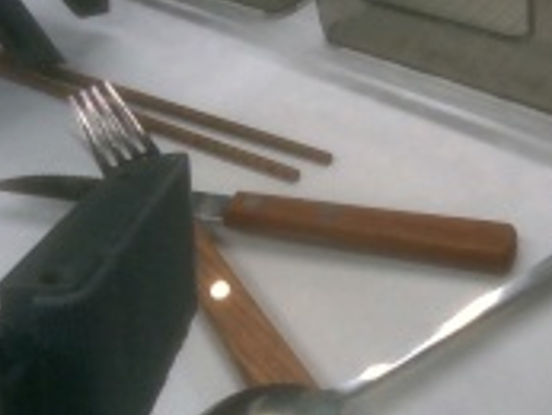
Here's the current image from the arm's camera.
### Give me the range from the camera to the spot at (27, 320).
Relative to the camera, the spot at (27, 320) sits at a depth of 6.7 centimetres.

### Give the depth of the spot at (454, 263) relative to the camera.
The range from the camera to the spot at (454, 263) is 21.5 centimetres.

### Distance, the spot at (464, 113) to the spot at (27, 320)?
The spot at (27, 320) lies at a distance from the spot at (464, 113) of about 23.1 centimetres.

